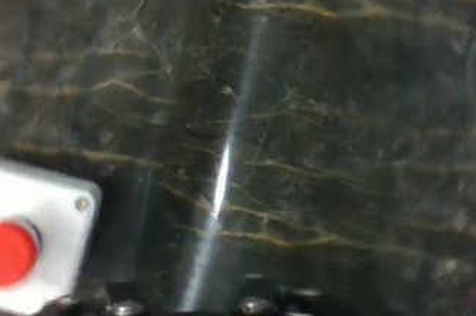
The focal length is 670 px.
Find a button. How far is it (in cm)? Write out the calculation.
Pixel: (2, 245)
Opposite edges: (1, 222), (1, 287)
Size in pixels = 287 - 222 = 65 px
Actual size ≈ 3.2 cm
Depth = focal length · actual size / size in pixels = 670 · 3.2 / 65 = 33.0 cm
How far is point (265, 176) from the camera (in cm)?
42.3
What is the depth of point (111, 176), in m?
0.42
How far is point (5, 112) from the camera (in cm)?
41.6
